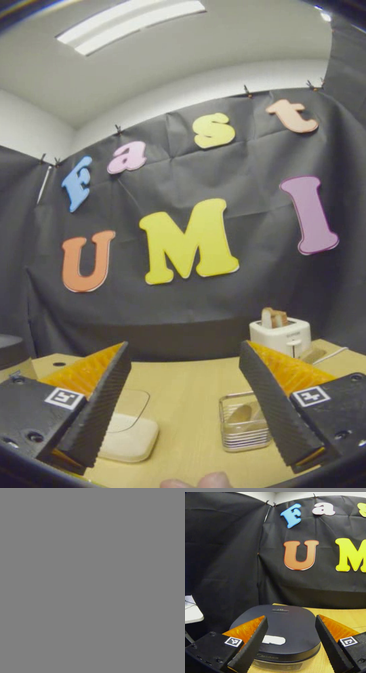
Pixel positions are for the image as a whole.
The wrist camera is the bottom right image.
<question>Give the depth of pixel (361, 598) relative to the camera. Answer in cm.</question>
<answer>around 49.4 cm</answer>
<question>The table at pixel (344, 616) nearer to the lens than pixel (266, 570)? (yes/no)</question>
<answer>yes</answer>
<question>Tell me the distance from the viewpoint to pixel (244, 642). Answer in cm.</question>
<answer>around 7.8 cm</answer>
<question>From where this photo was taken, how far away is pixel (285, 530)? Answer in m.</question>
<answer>around 0.829 m</answer>
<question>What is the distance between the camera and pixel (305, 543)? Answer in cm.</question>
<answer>around 72.3 cm</answer>
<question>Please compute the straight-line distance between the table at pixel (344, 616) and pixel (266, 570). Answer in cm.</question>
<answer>around 78.9 cm</answer>
